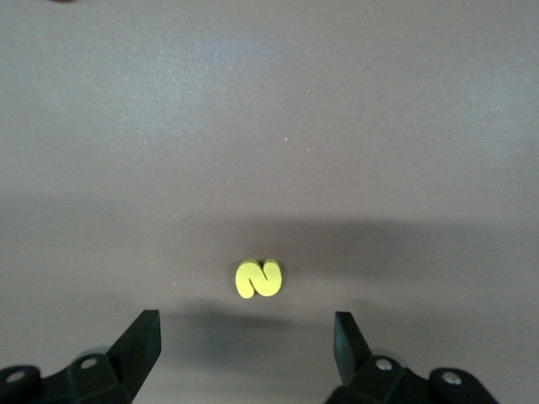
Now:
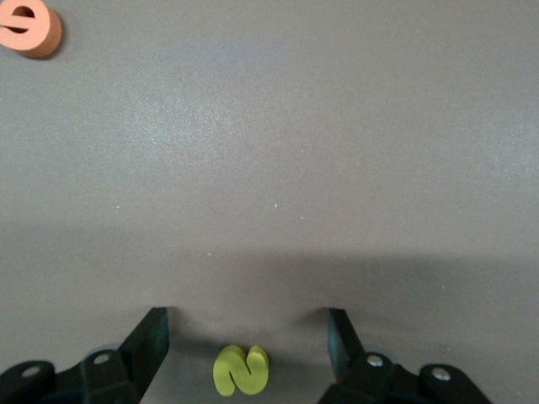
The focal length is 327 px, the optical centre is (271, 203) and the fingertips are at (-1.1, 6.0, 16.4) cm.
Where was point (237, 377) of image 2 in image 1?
[256, 282]
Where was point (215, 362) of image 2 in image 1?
[236, 271]
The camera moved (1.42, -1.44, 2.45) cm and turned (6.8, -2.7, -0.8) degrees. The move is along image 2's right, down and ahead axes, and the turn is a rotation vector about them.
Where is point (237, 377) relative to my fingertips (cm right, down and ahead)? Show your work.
Match in image 1: (256, 282)
Lens distortion: small
With the camera's turn undone = (256, 282) rotated by (-6.8, 2.7, 0.8) degrees = (270, 324)
Disparity in y = 324 − 377 = -53 px
Pixels from centre = 324 − 203 = 121 px
Depth = (focal length × move down − pixels from centre × move ahead) / disparity = (327 × (-1.44) − 121 × 2.45) / (-53) = (-470.88 − 296.45) / (-53) = -767.33 / (-53) = 14.5 cm
Right of the camera = (x − centre x) × depth / focal length = (237 − 271) × 14.5 / 327 = -1.5 cm
Down from the camera = (y − centre y) × depth / focal length = (377 − 203) × 14.5 / 327 = 7.7 cm
Offset = (right, down, depth) − fingertips = (-1.5, 7.7, 14.5) − (-1.1, 6.0, 16.4) = (-0.4, 1.7, -1.9) cm
If I closed now, would that point be between the fingertips? maybe
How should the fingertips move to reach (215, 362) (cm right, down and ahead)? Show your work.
Match in image 1: (236, 271)
Lens distortion: small
With the camera's turn undone = (236, 271) rotated by (-6.8, 2.7, 0.8) degrees = (249, 312)
Disparity in y = 312 − 362 = -50 px
Pixels from centre = 312 − 203 = 109 px
Depth = (focal length × move down − pixels from centre × move ahead) / disparity = (327 × (-1.44) − 109 × 2.45) / (-50) = (-470.88 − 267.05) / (-50) = -737.93 / (-50) = 14.8 cm
Right of the camera = (x − centre x) × depth / focal length = (215 − 271) × 14.8 / 327 = -2.5 cm
Down from the camera = (y − centre y) × depth / focal length = (362 − 203) × 14.8 / 327 = 7.2 cm
Offset = (right, down, depth) − fingertips = (-2.5, 7.2, 14.8) − (-1.1, 6.0, 16.4) = (-1.4, 1.2, -1.6) cm
If I closed now, would that point be between the fingertips? maybe
